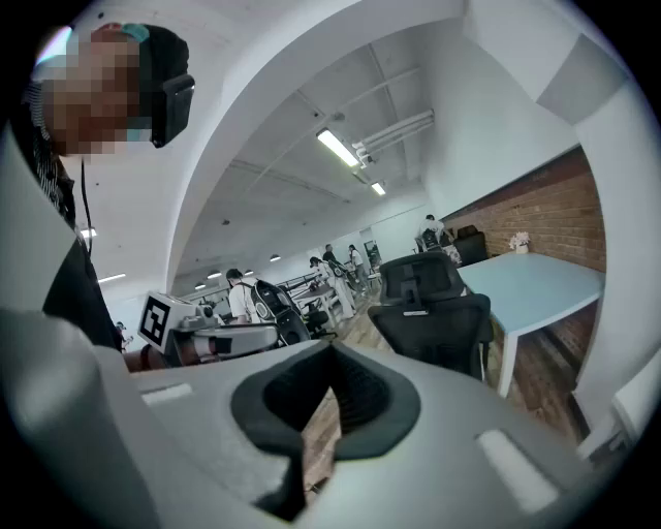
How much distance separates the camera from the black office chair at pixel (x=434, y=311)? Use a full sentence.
As far as I can tell, the black office chair at pixel (x=434, y=311) is 1.6 ft from the camera.
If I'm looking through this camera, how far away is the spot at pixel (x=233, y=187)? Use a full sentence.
The distance from the camera to the spot at pixel (x=233, y=187) is 9.0 ft.
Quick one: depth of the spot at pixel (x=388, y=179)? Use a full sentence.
Along the camera's viewing axis, the spot at pixel (x=388, y=179) is 14.4 ft out.
